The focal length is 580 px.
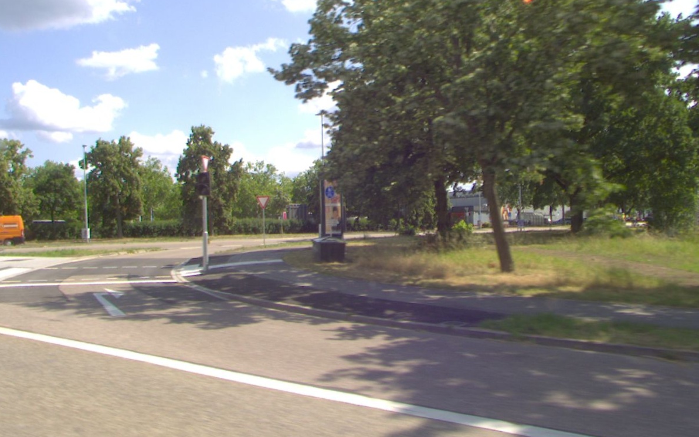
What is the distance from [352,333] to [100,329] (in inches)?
152

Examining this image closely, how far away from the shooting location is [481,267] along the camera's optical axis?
17.3 metres

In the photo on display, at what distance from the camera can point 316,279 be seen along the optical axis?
1490 cm

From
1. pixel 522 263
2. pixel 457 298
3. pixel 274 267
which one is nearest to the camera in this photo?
pixel 457 298

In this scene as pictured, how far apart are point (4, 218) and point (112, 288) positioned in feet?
124

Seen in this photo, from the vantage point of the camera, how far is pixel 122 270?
19836 mm

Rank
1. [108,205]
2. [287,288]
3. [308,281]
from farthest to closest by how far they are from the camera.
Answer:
1. [108,205]
2. [308,281]
3. [287,288]

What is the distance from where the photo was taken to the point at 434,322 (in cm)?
913

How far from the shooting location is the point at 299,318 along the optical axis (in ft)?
33.0

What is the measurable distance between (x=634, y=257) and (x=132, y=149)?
1907 inches

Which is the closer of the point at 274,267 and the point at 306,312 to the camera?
the point at 306,312

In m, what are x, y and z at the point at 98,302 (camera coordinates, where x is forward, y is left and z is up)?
(11.89, 5.19, -1.68)

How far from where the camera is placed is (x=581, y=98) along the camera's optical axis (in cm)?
1241

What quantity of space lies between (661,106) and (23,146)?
2029 inches

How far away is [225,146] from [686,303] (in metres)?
57.0

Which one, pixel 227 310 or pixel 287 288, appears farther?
pixel 287 288

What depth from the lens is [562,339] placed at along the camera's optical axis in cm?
768

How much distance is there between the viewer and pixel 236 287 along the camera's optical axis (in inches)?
555

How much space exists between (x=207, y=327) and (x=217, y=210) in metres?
57.7

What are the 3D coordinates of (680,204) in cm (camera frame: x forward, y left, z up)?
(3359, -1938, 78)

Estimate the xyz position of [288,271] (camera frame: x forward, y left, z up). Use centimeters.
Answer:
(1704, 182, -151)

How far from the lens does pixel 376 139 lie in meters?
15.0
